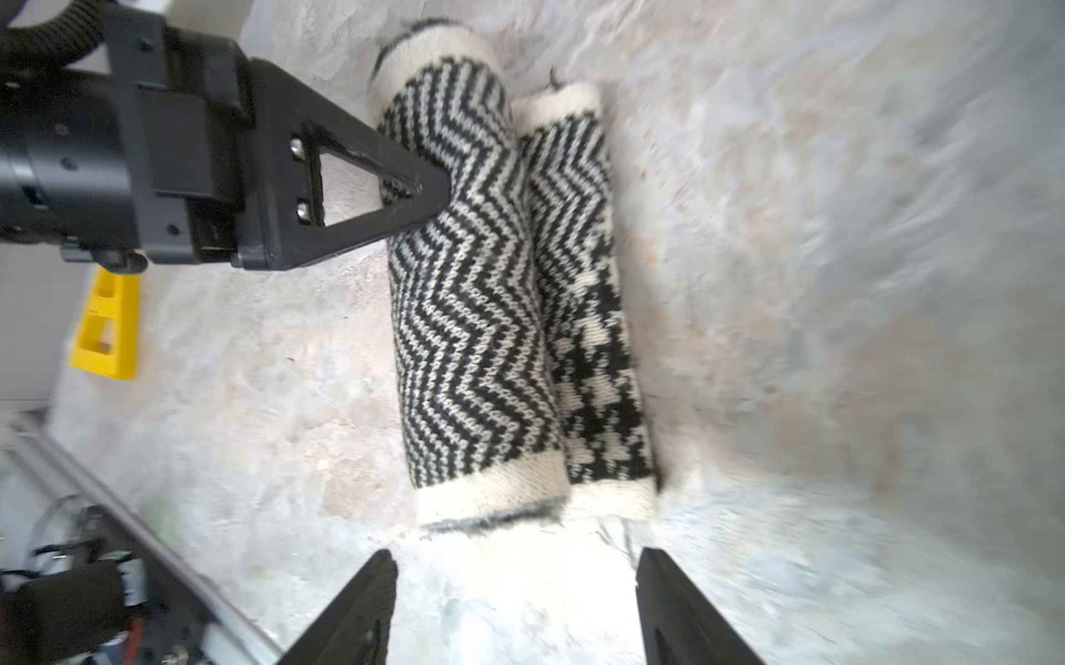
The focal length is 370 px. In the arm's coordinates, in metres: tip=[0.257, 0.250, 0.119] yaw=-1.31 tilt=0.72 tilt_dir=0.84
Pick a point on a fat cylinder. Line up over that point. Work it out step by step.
Fat cylinder: at (472, 322)
Spot straight below the gripper: (613, 473)
Offset right in the picture ≈ -0.053 m
Offset up in the picture ≈ 0.067 m
Picture right, in the arm's axes = (cos(yaw), sin(yaw)) = (cos(-1.31), sin(-1.31)) = (0.258, -0.966)
Picture up, in the arm's axes = (-sin(yaw), cos(yaw)) = (0.966, 0.258)
Move = offset right · picture right + offset up · picture up = -0.053 · (0.258, -0.966) + 0.067 · (0.966, 0.258) = (0.051, 0.068) m
Target = tip + move = (0.257, 0.250) + (0.051, 0.068) = (0.308, 0.318) m
Length of the move = √(0.051² + 0.068²) = 0.085 m
Lined up before moving (within 0.02 m)? 0.085 ≥ 0.02, so no
